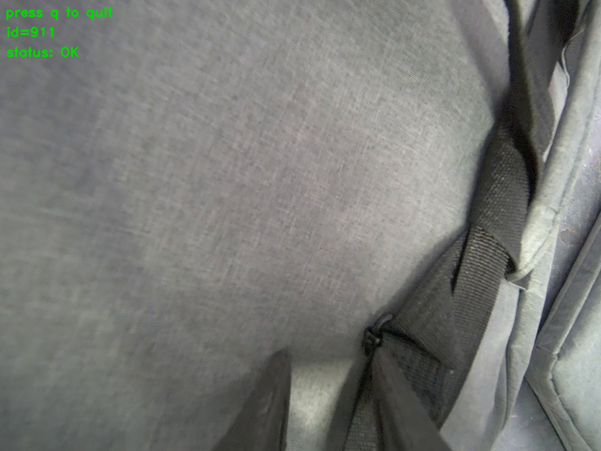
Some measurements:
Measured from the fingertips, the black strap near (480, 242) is 8.8 cm away.
